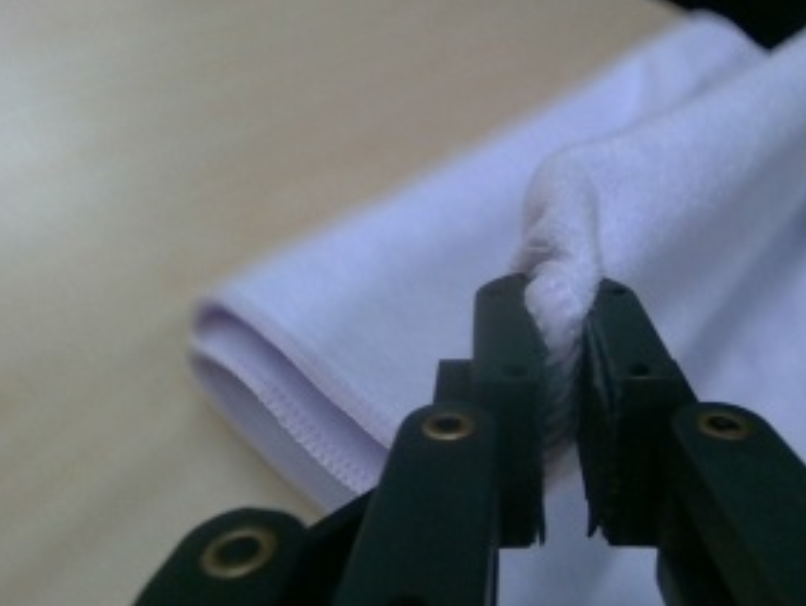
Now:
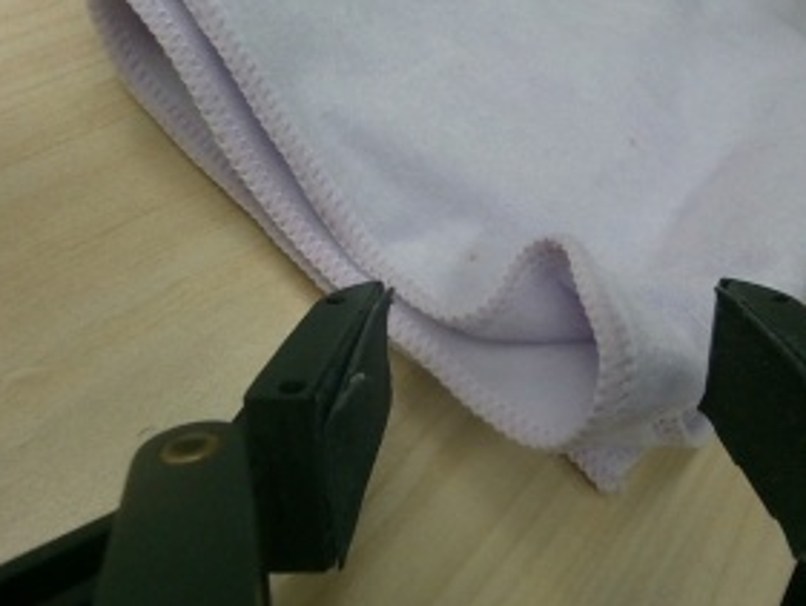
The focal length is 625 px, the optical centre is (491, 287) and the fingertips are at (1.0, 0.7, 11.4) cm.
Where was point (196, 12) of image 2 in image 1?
[299, 363]
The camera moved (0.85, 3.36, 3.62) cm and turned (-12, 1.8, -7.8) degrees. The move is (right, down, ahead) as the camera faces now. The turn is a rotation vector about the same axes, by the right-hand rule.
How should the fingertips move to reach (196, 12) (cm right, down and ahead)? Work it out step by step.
Same point in image 1: (299, 363)
Lens distortion: small
Corrected for the turn = (299, 363) rotated by (12, -1.8, 7.8) degrees = (277, 204)
Shift in y = 204 − 12 = 192 px
Pixels from centre = 204 − 287 = -83 px
Depth = (focal length × move down − pixels from centre × move ahead) ÷ shift = (625 × 3.36 − (-83) × 3.62) ÷ 192 = (2100 − (-300.46)) ÷ 192 = 2400.46 ÷ 192 = 12.5 cm
Right of the camera = (x − centre x) × depth ÷ focal length = (196 − 491) × 12.5 ÷ 625 = -5.9 cm
Down from the camera = (y − centre y) × depth ÷ focal length = (12 − 287) × 12.5 ÷ 625 = -5.5 cm
From the fingertips = (right, down, depth) − fingertips = (-5.9, -5.5, 12.5) − (1.0, 0.7, 11.4) = (-6.9, -6.2, 1.1) cm
Between the fingers? no
